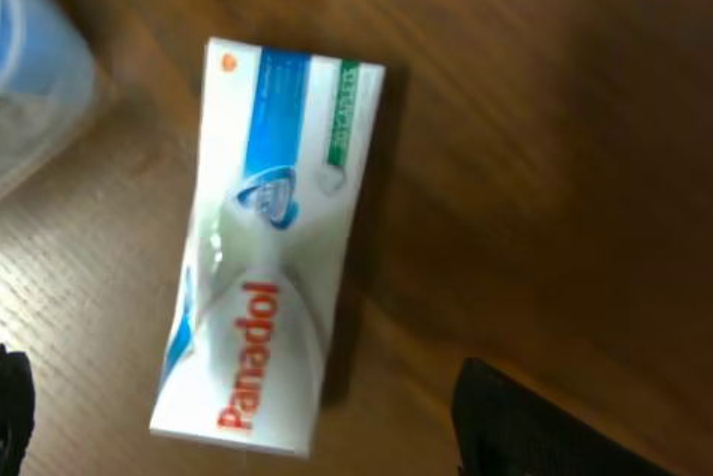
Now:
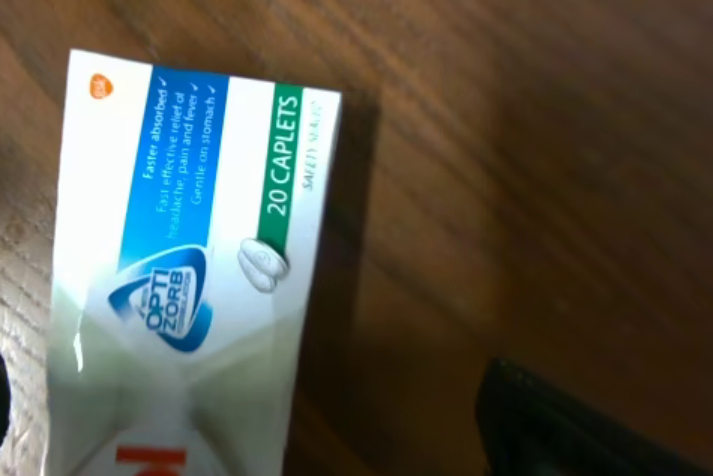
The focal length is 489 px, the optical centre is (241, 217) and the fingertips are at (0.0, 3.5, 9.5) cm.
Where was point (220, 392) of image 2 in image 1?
[301, 254]
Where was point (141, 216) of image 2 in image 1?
[256, 147]
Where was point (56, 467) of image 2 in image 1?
[205, 293]
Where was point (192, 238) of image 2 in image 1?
[287, 161]
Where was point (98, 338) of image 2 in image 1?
[230, 219]
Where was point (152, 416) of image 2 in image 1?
[261, 265]
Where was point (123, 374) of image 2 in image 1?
[245, 240]
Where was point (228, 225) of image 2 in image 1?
[309, 154]
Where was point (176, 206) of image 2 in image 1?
[277, 141]
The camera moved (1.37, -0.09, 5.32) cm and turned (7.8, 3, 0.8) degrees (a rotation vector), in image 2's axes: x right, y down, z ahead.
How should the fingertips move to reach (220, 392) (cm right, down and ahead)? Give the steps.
In image 1: (301, 254)
Lens distortion: small
Without the rotation = (301, 254) rotated by (-7.8, -3, -0.8) degrees = (277, 321)
Shift in y = 321 - 392 = -71 px
Pixels from centre = 321 - 217 = 104 px
Depth = (focal length * move down - pixels from centre * move ahead) / shift = (489 * (-0.09) - 104 * 5.32) / (-71) = (-44.01 - 553.28) / (-71) = -597.29 / (-71) = 8.4 cm
Right of the camera = (x - centre x) * depth / focal length = (220 - 241) * 8.4 / 489 = -0.4 cm
Down from the camera = (y - centre y) * depth / focal length = (392 - 217) * 8.4 / 489 = 3.0 cm
From the fingertips = (right, down, depth) - fingertips = (-0.4, 3.0, 8.4) - (0.0, 3.5, 9.5) = (-0.4, -0.5, -1.1) cm
Is that point where the fingertips would close? yes
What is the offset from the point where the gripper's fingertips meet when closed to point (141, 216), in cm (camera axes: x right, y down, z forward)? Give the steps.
In image 1: (256, 147)
Lens distortion: small
Without the rotation = (256, 147) rotated by (-7.8, -3, -0.8) degrees = (230, 214)
Shift in x = 230 - 141 = 89 px
Pixels from centre = 230 - 241 = -11 px
Depth = (focal length * move right - pixels from centre * move ahead) / shift = (489 * 1.37 - (-11) * 5.32) / 89 = (669.93 - (-58.52)) / 89 = 728.45 / 89 = 8.2 cm
Right of the camera = (x - centre x) * depth / focal length = (141 - 241) * 8.2 / 489 = -1.7 cm
Down from the camera = (y - centre y) * depth / focal length = (216 - 217) * 8.2 / 489 = 0.0 cm
From the fingertips = (right, down, depth) - fingertips = (-1.7, 0.0, 8.2) - (0.0, 3.5, 9.5) = (-1.7, -3.5, -1.3) cm
Is that point where the fingertips would close? no
